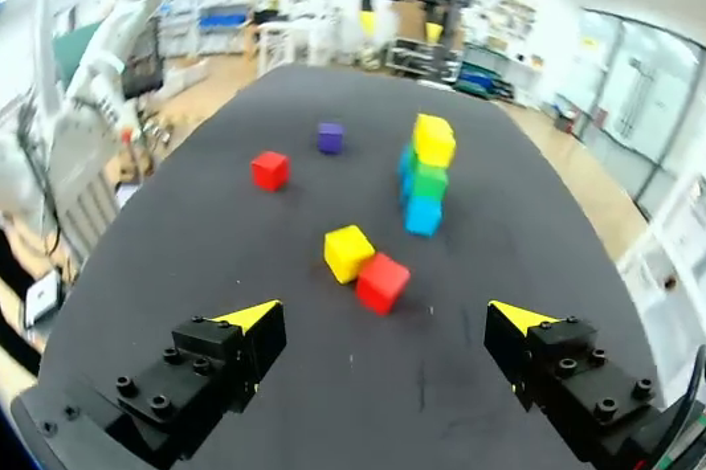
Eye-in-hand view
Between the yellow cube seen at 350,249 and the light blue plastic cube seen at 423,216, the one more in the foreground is the yellow cube.
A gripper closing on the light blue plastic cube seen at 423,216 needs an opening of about 4 centimeters.
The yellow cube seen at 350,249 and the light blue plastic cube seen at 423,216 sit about 9 centimeters from each other.
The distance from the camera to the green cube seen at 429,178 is 27 centimeters.
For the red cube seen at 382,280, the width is 3 centimeters.
